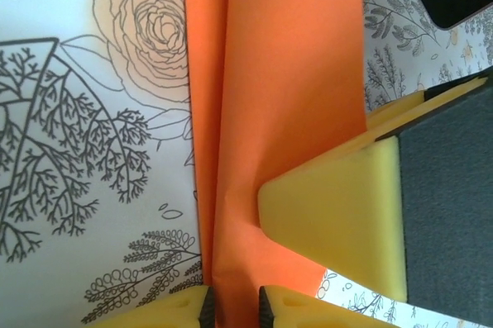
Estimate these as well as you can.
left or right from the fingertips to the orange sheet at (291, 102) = right
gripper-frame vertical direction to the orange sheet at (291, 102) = up
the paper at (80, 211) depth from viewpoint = 0.074m
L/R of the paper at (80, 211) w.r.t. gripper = left
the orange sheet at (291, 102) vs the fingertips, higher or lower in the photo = higher
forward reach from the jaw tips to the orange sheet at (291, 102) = 0.023m
